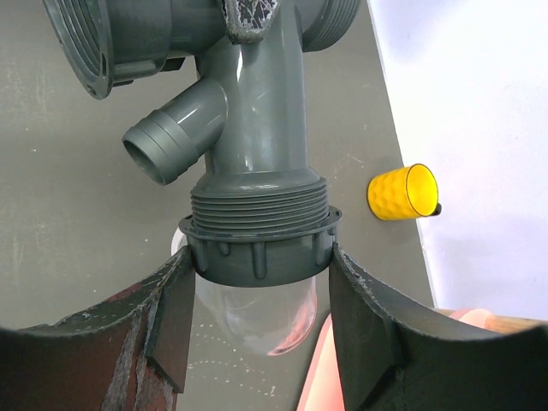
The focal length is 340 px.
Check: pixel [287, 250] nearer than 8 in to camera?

yes

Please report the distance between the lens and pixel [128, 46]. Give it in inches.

around 3.8 in

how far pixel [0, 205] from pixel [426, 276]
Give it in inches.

around 26.6 in

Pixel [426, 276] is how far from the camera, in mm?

around 664 mm

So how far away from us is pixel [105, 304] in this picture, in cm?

around 8.6 cm

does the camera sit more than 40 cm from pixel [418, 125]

yes

